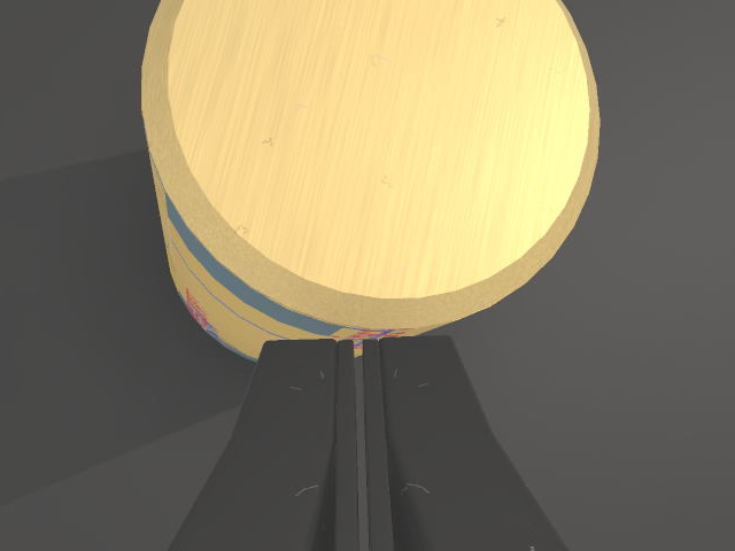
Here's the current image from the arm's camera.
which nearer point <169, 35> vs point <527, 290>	point <169, 35>
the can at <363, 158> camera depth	4.5 inches
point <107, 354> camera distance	8.1 inches
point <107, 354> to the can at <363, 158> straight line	4.8 inches
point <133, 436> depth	8.0 inches
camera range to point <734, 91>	10.4 inches
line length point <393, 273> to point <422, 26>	1.6 inches
